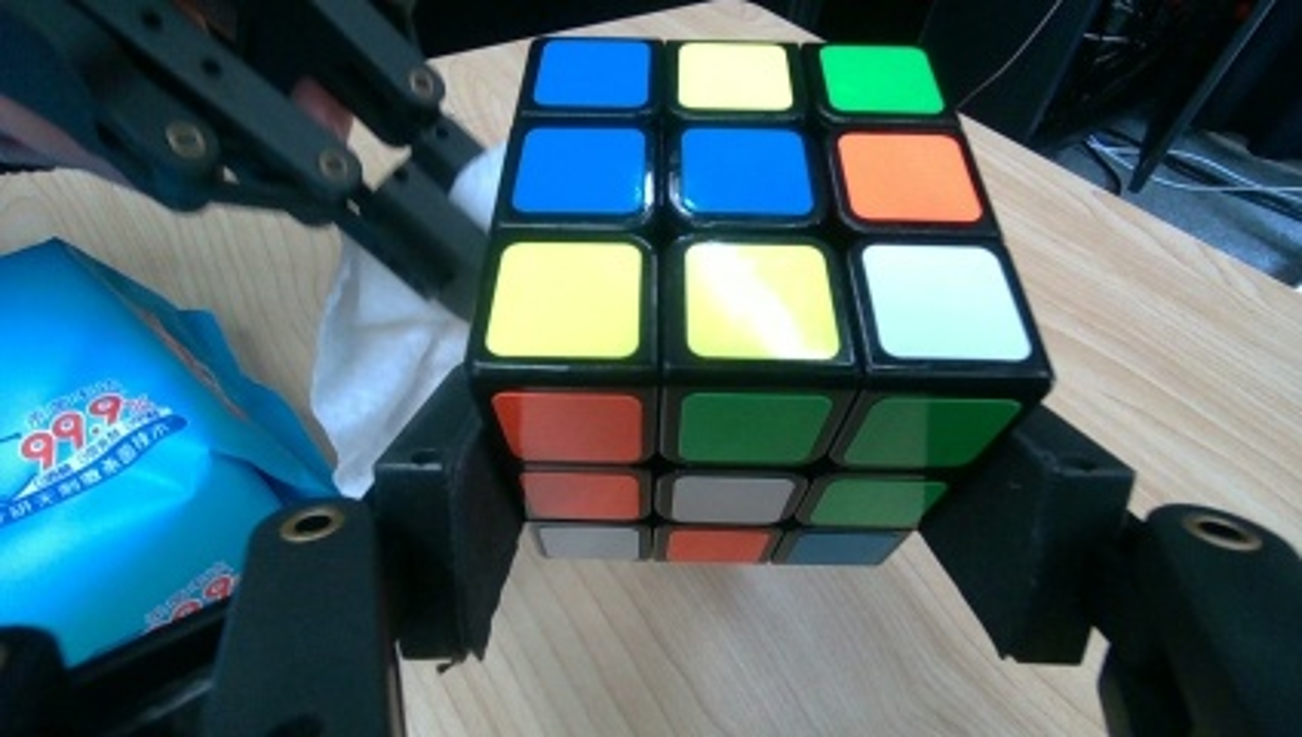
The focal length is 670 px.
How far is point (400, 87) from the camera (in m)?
0.132
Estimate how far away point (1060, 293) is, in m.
0.304
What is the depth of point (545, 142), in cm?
7.0
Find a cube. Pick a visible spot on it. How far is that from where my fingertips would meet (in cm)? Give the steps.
Where the fingertips would meet: pixel (702, 406), depth ≈ 11.2 cm
Cube: pixel (735, 293), depth ≈ 5.9 cm
Ahead = object depth - fingertip depth = 5.9 - 11.2 = -5.3 cm
Right of the fingertips ≈ -0.1 cm
Down from the fingertips ≈ -1.3 cm
Total distance = √(ahead² + right² + down²) = √((-5.3)² + (-0.1)² + (-1.3)²) = 5.5 cm
